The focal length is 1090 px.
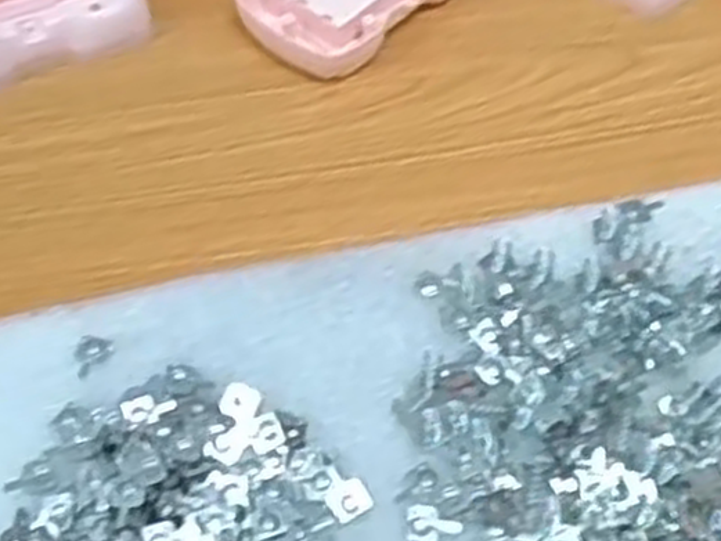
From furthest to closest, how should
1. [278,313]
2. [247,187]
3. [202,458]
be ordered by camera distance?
[247,187] > [278,313] > [202,458]

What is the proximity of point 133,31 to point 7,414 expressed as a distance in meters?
0.161

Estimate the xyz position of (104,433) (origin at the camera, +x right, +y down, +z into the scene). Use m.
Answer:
(-0.071, 0.045, 0.300)

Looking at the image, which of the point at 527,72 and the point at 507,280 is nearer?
the point at 507,280

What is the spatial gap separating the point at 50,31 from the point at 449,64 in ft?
0.468

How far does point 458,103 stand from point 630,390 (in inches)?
5.05

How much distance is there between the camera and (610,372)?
12.39 inches

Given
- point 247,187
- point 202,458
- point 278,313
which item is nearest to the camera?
point 202,458

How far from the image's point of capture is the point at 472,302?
12.97 inches

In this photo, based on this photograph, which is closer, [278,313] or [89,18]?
[278,313]

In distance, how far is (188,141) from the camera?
380 mm

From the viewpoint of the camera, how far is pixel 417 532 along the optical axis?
28.7 cm

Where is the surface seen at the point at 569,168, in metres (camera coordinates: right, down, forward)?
(0.071, -0.035, 0.375)

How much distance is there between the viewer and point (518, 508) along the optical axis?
29.0 cm

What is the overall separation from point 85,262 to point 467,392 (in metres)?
0.130

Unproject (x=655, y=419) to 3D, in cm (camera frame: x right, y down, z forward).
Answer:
(8.2, 4.2, 30.5)

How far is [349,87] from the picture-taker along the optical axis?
1.289ft

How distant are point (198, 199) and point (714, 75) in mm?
193

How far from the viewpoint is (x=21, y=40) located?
386 millimetres

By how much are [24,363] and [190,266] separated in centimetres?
6.0

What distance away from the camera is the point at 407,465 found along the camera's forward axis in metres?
0.298

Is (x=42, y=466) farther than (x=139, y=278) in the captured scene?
No

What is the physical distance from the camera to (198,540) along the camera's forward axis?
0.281 meters
